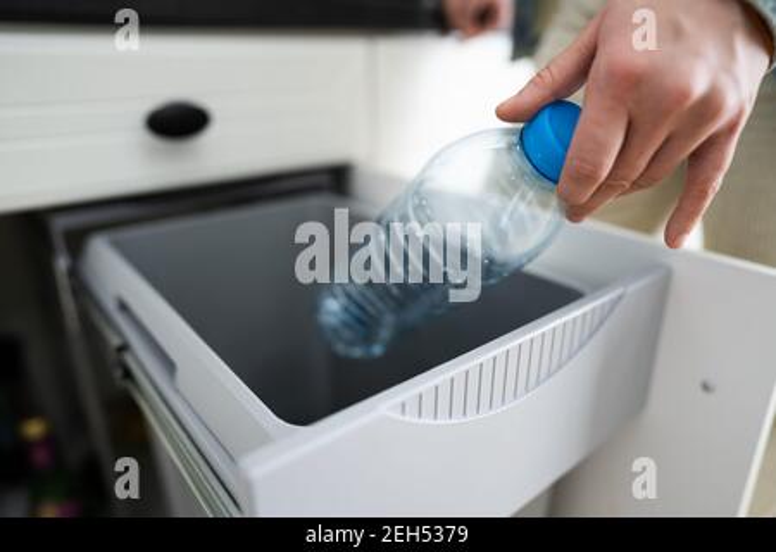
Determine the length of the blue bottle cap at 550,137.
3.8 cm
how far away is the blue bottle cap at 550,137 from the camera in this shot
32.7 cm
